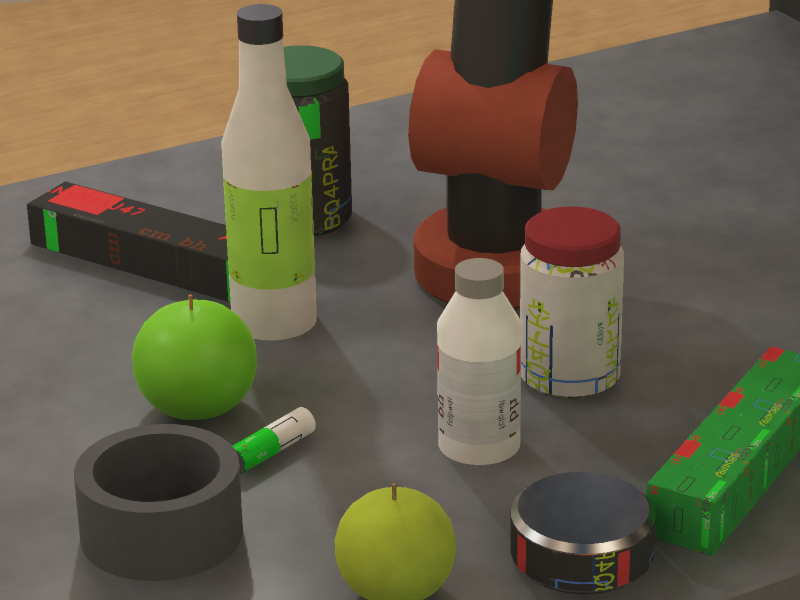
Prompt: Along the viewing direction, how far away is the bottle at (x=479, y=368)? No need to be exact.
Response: The bottle at (x=479, y=368) lies at roughly 1.4 m from the camera.

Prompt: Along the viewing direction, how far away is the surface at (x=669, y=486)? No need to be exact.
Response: The surface at (x=669, y=486) lies at roughly 1.4 m from the camera.

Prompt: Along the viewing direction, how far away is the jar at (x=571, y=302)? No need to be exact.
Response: The jar at (x=571, y=302) lies at roughly 1.5 m from the camera.

